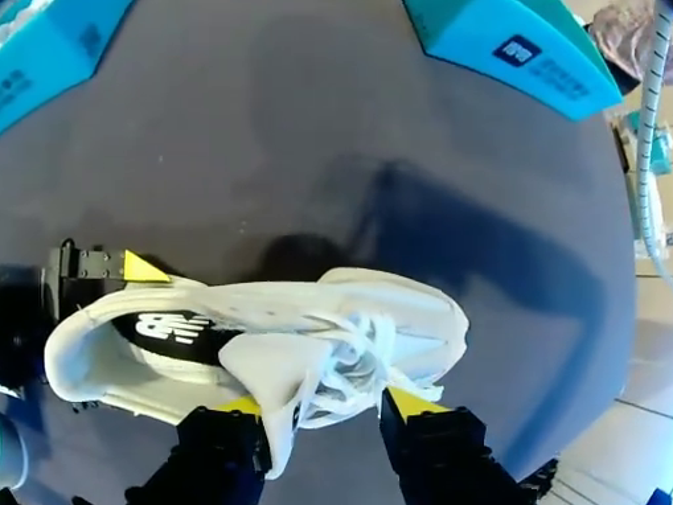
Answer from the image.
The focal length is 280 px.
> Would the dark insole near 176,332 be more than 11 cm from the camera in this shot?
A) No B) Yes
B
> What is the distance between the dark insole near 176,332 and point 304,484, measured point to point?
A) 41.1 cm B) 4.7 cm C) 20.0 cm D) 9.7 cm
C
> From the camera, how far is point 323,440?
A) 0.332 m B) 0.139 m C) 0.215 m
C
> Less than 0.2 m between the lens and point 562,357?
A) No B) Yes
A
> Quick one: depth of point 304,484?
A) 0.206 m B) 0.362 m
A
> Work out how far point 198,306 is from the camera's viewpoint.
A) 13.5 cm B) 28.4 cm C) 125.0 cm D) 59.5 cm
A
